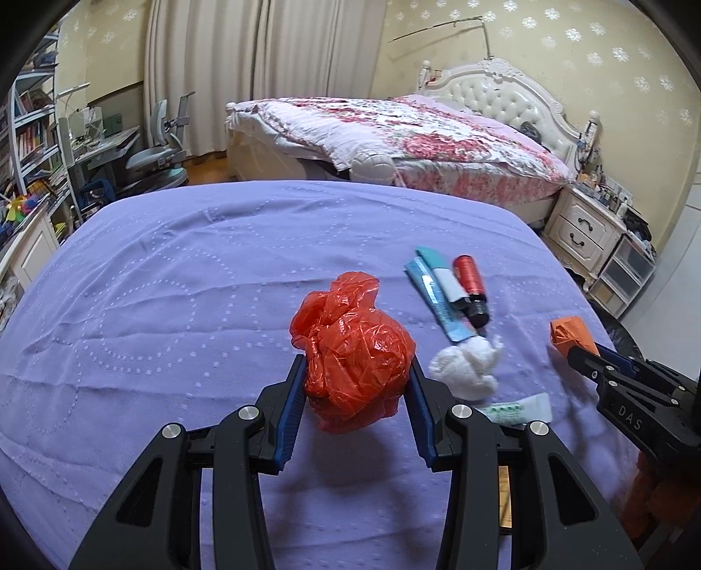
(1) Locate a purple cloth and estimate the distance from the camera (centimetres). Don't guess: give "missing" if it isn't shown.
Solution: (x=175, y=285), 19.9 centimetres
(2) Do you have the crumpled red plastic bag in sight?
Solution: Yes
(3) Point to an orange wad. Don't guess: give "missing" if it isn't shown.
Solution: (x=569, y=331)
